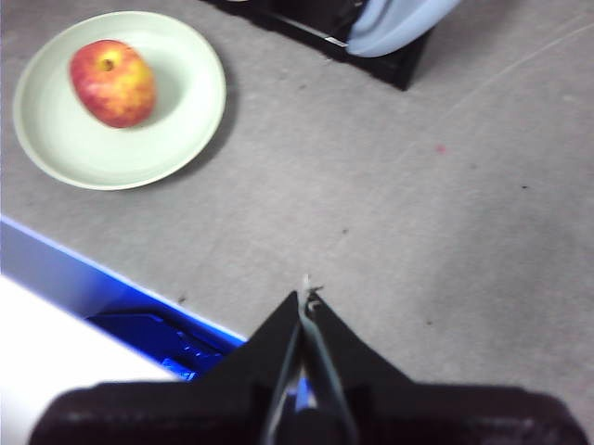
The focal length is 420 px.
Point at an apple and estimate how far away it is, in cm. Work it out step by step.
Location: (112, 79)
Opposite edges: (84, 104), (143, 60)
Span in the image = sqrt((143 - 84)**2 + (104 - 60)**2) = 74 px
Real span ~ 6.4 cm
Distance = focal length * real span / span in the image = 420 * 6.4 / 74 = 36.3 cm
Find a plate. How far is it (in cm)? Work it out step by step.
Location: (85, 153)
Opposite edges: (17, 135), (221, 67)
Span in the image = sqrt((221 - 17)**2 + (135 - 67)**2) = 215 px
Real span ~ 20.1 cm
Distance = focal length * real span / span in the image = 420 * 20.1 / 215 = 39.3 cm
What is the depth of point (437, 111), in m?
0.443
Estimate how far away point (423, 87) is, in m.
0.451
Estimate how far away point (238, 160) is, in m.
0.420
